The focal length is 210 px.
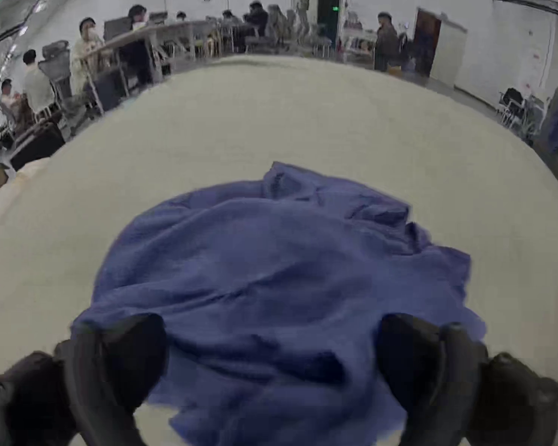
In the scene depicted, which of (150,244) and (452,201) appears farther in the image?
(452,201)

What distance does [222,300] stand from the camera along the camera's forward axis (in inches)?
5.54

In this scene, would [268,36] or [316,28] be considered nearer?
[316,28]

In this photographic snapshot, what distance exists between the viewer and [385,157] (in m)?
0.290

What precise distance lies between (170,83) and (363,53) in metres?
3.369

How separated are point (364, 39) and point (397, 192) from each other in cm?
342.4

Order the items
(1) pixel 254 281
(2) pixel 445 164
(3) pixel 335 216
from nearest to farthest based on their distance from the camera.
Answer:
(1) pixel 254 281 < (3) pixel 335 216 < (2) pixel 445 164

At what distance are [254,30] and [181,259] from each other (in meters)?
4.729

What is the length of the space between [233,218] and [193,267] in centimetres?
5.1

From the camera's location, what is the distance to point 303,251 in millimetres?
155

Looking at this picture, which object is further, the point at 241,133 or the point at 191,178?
the point at 241,133

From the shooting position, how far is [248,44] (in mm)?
3314

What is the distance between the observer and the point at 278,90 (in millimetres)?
457

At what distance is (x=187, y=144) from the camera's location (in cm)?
29.4

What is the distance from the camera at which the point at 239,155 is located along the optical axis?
0.275m

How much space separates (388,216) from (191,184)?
0.715ft

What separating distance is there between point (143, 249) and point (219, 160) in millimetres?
158

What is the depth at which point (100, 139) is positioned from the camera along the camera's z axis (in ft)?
1.077

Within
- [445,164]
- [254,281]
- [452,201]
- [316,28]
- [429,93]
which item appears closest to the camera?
[254,281]

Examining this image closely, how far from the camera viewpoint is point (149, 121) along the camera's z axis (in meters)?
0.360

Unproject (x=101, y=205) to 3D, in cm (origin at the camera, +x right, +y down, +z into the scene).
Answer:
(-22.7, -2.0, 21.2)

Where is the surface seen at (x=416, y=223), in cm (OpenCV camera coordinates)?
(15.7, 0.2, 21.2)

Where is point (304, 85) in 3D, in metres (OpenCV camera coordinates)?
(0.073, -0.371, 0.498)
